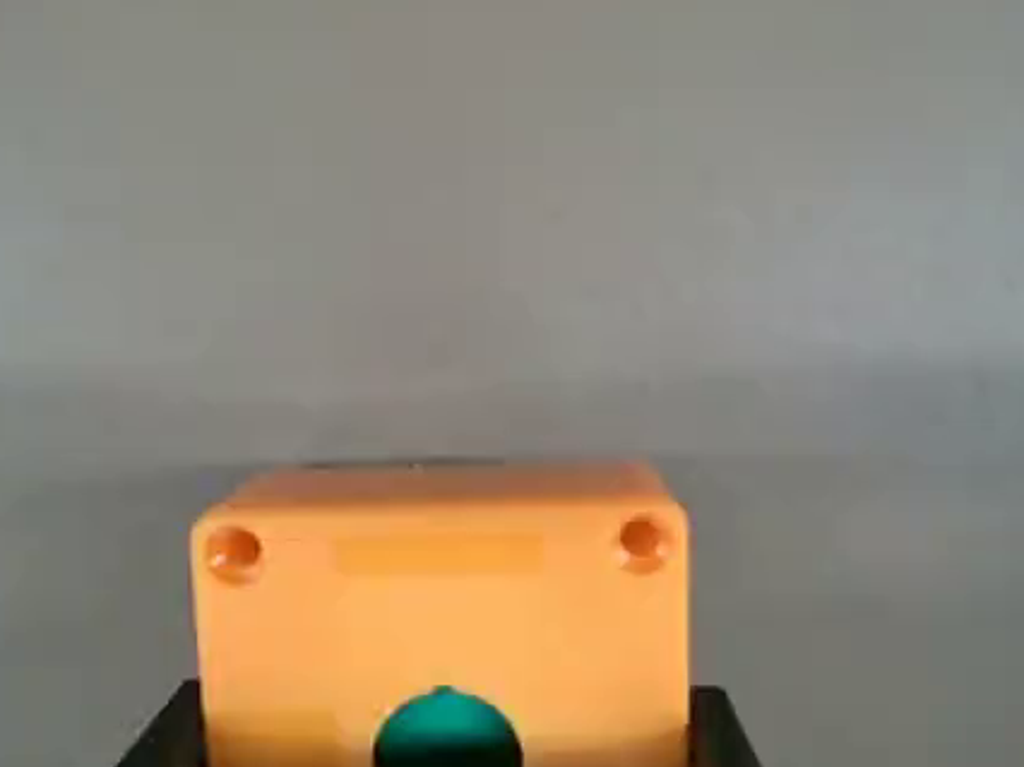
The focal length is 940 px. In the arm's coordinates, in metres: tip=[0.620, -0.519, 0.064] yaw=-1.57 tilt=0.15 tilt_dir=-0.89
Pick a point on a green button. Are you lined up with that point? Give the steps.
Green button: pixel (448, 756)
Going straight down, the gripper lands at: (459, 712)
Offset right in the image ~ -0.003 m
Offset up in the image ~ 0.000 m
Image right, in the arm's axes = (cos(yaw), sin(yaw)) = (cos(-1.57), sin(-1.57)) = (0.001, -1.000)
Image up, in the arm's axes = (-sin(yaw), cos(yaw)) = (1.000, 0.001)
Move = offset right * image right + offset up * image up = -0.003 * (0.001, -1.000) + 0.000 * (1.000, 0.001) = (0.000, 0.003) m
Target = tip + move = (0.620, -0.519) + (0.000, 0.003) = (0.620, -0.516) m
Distance to move = sqrt(0.000**2 + 0.003**2) = 0.003 m
Lined up (within 0.02 m)? 0.003 < 0.02, so yes
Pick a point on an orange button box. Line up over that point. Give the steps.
Orange button box: pixel (443, 686)
Going straight down, the gripper lands at: (459, 712)
Offset right in the image ~ -0.004 m
Offset up in the image ~ 0.012 m
Image right, in the arm's axes = (cos(yaw), sin(yaw)) = (cos(-1.57), sin(-1.57)) = (0.001, -1.000)
Image up, in the arm's axes = (-sin(yaw), cos(yaw)) = (1.000, 0.001)
Move = offset right * image right + offset up * image up = -0.004 * (0.001, -1.000) + 0.012 * (1.000, 0.001) = (0.012, 0.004) m
Target = tip + move = (0.620, -0.519) + (0.012, 0.004) = (0.632, -0.515) m
Distance to move = sqrt(0.012**2 + 0.004**2) = 0.013 m
Lined up before moving (within 0.02 m)? 0.013 < 0.02, so yes
